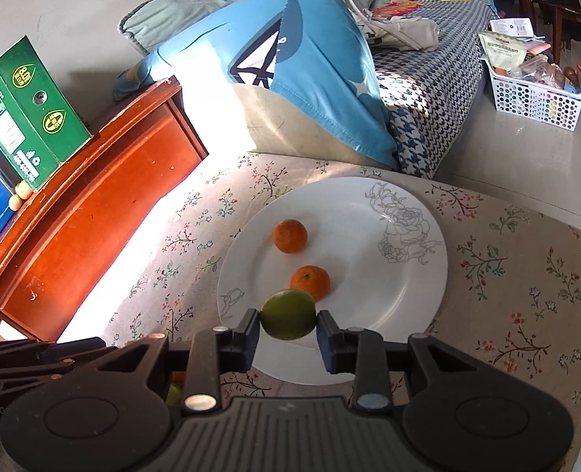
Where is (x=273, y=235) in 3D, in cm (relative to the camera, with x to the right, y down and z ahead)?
(-1.6, 0.0, 27.2)

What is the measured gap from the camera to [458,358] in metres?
0.068

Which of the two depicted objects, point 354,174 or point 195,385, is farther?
point 354,174

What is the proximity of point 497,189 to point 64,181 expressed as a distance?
0.927 meters

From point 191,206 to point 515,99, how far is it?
109.3cm

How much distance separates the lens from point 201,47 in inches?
12.27

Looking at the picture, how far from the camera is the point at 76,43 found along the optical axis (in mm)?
493

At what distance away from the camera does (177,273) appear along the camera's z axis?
334 millimetres

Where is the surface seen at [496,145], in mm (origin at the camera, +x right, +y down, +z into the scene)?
(663, -298, 743)

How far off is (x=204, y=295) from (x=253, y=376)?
11.0 cm

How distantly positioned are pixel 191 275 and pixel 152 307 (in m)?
0.062

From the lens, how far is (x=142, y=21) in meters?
0.479

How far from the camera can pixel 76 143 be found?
12.00 inches

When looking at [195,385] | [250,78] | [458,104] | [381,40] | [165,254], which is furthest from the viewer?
[458,104]

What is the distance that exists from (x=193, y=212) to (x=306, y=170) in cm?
16.8

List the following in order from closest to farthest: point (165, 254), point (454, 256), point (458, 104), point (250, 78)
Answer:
point (454, 256) < point (250, 78) < point (165, 254) < point (458, 104)

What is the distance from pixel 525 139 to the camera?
0.712 m

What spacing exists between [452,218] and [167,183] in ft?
1.391

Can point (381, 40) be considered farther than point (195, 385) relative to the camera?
Yes

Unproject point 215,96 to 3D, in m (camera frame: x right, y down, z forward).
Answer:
(-0.106, -0.201, 0.377)

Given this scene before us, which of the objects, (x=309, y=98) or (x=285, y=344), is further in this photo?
(x=309, y=98)

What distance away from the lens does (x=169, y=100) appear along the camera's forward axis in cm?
42.0

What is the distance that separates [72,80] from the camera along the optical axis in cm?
52.9
